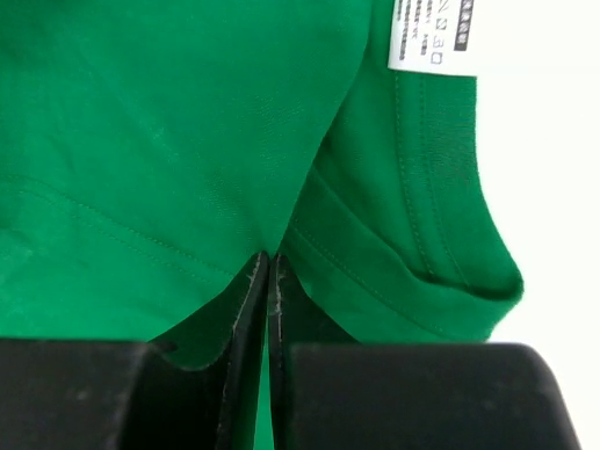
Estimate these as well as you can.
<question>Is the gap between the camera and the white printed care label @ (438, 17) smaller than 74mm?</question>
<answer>no</answer>
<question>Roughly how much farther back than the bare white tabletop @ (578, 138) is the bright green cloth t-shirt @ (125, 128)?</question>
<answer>The bright green cloth t-shirt @ (125, 128) sits deeper in the scene than the bare white tabletop @ (578, 138), by 27mm.</answer>
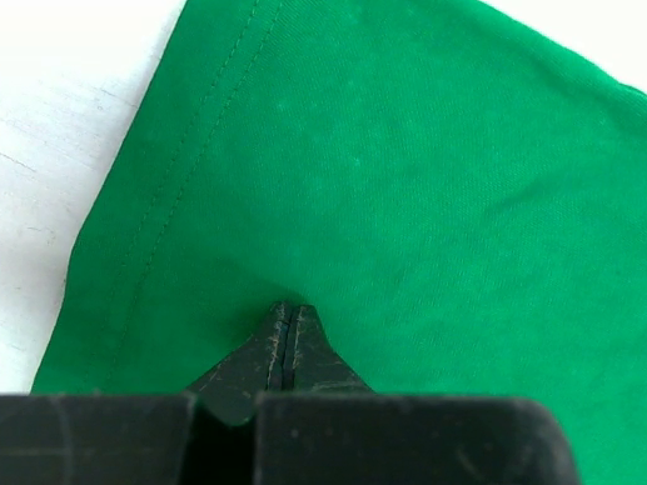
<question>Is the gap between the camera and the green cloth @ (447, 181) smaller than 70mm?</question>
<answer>no</answer>
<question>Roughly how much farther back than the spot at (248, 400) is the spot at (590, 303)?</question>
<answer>The spot at (590, 303) sits deeper in the scene than the spot at (248, 400), by 77mm.</answer>
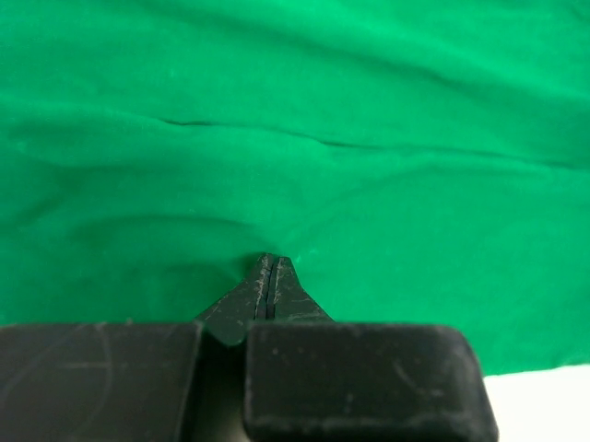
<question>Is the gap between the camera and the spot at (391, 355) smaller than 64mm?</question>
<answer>yes</answer>
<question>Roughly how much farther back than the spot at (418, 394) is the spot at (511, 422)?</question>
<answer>The spot at (511, 422) sits deeper in the scene than the spot at (418, 394), by 171mm.</answer>
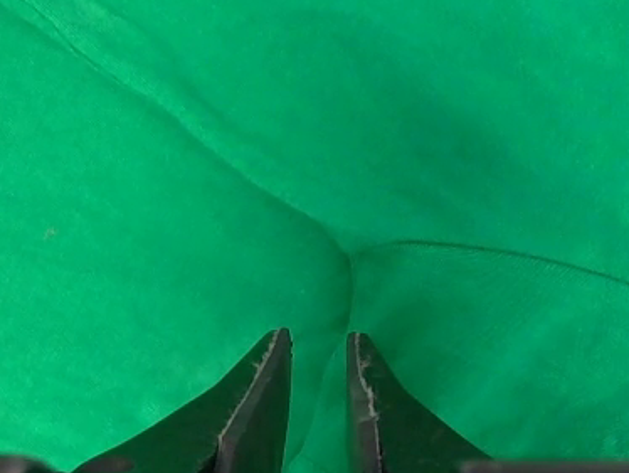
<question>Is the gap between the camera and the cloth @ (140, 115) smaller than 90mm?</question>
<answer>no</answer>
